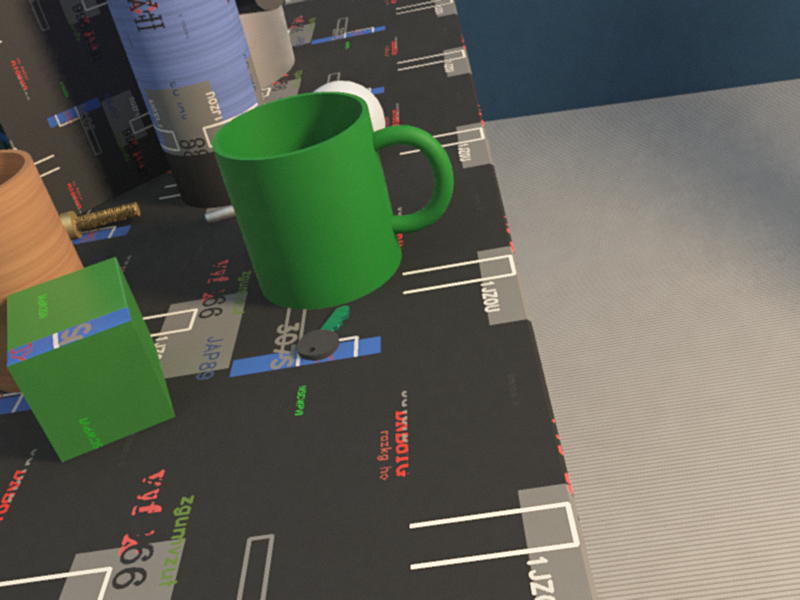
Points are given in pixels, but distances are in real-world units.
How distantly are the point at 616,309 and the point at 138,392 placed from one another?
64.29 inches

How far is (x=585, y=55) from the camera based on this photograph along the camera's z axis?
2.733 m

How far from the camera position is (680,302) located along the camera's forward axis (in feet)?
6.154

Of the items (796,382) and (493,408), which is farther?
(796,382)

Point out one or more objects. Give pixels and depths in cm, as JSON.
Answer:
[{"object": "box", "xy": [85, 359], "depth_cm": 36.5}, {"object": "bolt", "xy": [96, 219], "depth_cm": 57.3}]

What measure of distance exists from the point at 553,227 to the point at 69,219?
1.794 metres

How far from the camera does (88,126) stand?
597mm

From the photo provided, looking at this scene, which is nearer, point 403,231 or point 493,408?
point 493,408

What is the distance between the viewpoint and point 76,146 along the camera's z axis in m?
0.596

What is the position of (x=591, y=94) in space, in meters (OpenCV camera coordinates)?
(0.633, -0.679, 2.805)

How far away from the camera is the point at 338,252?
433 mm

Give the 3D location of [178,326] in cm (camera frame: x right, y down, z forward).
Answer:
(-12.1, 1.4, 46.2)

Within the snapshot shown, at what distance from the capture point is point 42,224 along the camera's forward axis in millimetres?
412

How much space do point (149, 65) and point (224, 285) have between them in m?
0.152

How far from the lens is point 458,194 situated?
1.724 feet

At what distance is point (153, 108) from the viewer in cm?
54.9

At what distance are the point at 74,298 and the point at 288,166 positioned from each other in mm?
116

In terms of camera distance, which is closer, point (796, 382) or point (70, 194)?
point (70, 194)
